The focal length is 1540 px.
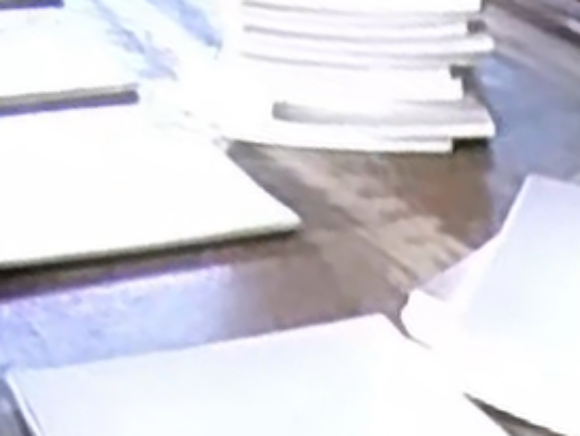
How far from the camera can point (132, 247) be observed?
1216 millimetres

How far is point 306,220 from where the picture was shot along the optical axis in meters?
1.241

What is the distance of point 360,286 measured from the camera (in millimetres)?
1151

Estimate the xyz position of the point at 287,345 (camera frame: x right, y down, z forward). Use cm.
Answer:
(-0.2, 8.5, 103.0)

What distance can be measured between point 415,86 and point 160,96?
30.5cm

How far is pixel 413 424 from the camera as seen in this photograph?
3.089 feet

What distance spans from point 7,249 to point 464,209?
1.247ft

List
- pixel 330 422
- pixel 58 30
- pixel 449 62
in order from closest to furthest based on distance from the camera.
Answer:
pixel 330 422
pixel 449 62
pixel 58 30

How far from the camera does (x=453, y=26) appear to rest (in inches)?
53.00

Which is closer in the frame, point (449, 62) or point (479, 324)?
point (479, 324)

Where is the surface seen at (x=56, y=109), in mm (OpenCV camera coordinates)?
(-234, -109, 1531)

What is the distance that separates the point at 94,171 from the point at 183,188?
0.101 meters

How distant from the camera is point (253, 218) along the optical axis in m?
1.249

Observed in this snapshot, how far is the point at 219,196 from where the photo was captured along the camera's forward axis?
1.286m

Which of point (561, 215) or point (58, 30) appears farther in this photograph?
point (58, 30)

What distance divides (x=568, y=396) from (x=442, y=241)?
0.912ft

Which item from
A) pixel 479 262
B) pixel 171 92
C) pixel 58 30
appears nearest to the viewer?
pixel 479 262

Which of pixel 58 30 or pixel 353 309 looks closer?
pixel 353 309

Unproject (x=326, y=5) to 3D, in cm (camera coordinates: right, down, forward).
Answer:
(3.1, -18.3, 133.9)

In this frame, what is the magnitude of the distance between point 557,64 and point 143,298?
0.687m

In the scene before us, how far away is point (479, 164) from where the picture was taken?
1.401m

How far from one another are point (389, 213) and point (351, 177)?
0.105 m

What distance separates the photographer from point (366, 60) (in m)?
1.369
